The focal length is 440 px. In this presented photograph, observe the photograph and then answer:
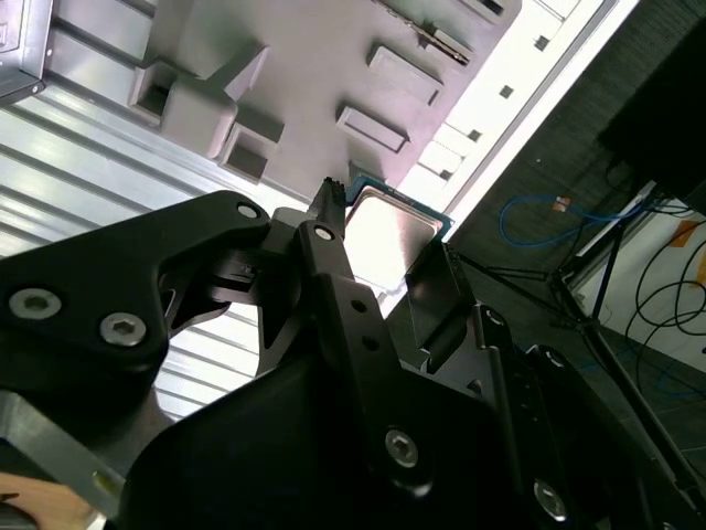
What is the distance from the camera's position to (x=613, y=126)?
1.208 metres

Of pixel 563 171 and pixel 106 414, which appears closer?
pixel 106 414

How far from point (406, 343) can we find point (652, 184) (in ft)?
3.276

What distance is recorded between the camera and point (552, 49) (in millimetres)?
320

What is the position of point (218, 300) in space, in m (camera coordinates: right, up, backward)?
(-0.033, -0.010, -0.108)

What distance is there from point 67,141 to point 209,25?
158mm

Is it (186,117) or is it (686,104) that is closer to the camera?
(186,117)

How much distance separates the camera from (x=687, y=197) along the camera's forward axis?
37.53 inches

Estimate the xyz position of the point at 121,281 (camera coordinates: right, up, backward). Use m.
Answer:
(-0.039, -0.003, -0.073)

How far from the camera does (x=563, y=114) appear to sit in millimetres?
1196

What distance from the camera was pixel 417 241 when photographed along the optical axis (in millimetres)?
150

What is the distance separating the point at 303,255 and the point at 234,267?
0.059ft

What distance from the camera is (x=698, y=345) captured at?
60.49 inches

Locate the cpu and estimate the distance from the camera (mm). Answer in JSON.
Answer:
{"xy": [388, 236], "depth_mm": 148}

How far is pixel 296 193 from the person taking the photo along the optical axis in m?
0.388

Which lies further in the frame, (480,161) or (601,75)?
(601,75)

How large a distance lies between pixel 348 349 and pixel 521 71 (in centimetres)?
32.4

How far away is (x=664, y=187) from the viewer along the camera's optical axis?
1.014m
